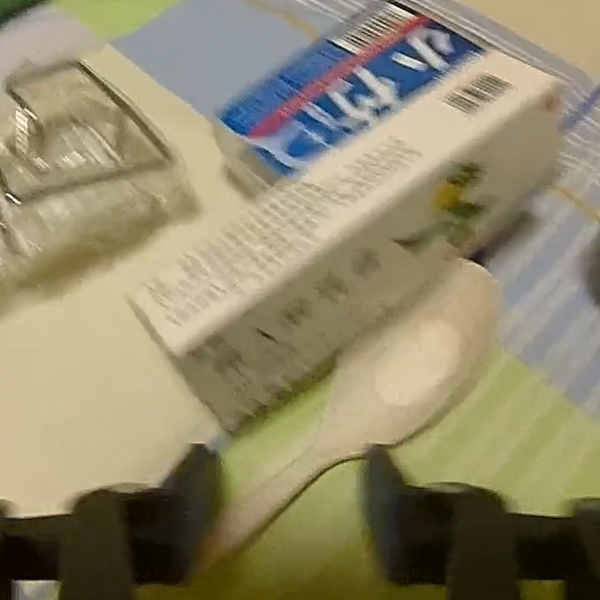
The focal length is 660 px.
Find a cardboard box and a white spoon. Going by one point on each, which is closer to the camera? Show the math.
Cardboard box: pixel (252, 310), depth ≈ 14.4 cm
White spoon: pixel (394, 382), depth ≈ 17.4 cm
Comparison: 14.4 < 17.4
Closer: cardboard box
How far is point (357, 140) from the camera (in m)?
0.163
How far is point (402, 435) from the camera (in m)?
0.170
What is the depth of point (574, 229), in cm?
21.1
